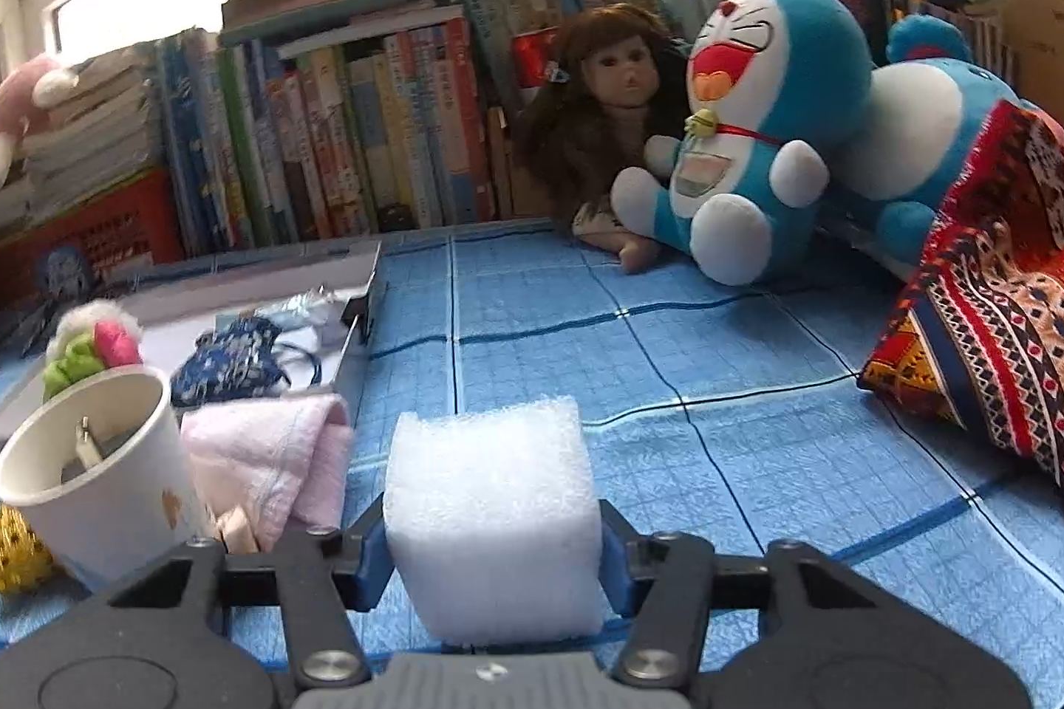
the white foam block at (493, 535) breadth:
4.6 cm
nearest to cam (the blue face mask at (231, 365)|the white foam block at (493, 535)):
The white foam block
